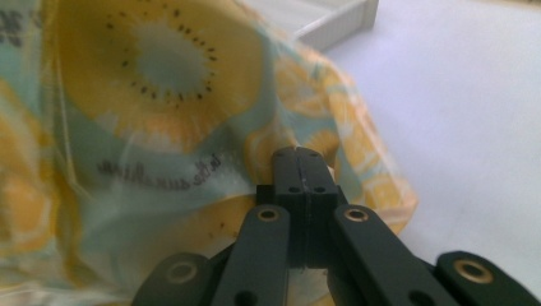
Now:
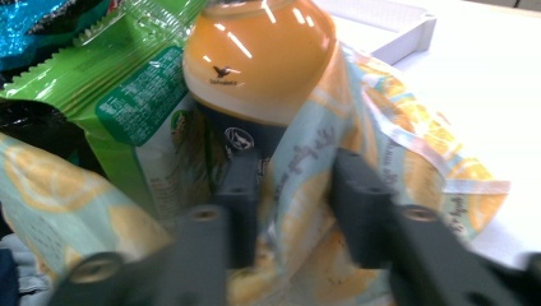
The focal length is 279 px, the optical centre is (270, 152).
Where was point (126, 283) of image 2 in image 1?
on the gripper
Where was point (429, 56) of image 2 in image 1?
[373, 35]
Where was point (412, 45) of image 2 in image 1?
[355, 24]
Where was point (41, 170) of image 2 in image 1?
out of view
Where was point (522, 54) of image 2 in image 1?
[460, 33]
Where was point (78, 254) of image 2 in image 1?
out of view
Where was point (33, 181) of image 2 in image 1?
out of view
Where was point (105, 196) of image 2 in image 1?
out of view
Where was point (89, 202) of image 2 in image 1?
out of view
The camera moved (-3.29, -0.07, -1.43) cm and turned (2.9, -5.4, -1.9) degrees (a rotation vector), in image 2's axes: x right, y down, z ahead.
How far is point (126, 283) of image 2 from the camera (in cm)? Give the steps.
Same point in image 1: it moves with the camera, so can't triangulate
Estimated depth: about 5.4 cm
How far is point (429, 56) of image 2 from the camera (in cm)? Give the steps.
Same point in image 1: (373, 35)
Lens distortion: small
Without the rotation = (373, 35) rotated by (-2.9, 5.4, 1.9) degrees = (405, 51)
Shift in x = 405 - 429 = -24 px
Pixels from centre = 405 - 270 = 135 px
Depth = (focal length * move right - pixels from centre * move ahead) / shift = (279 * (-3.29) - 135 * (-1.43)) / (-24) = (-917.91 - (-193.05)) / (-24) = -724.86 / (-24) = 30.2 cm
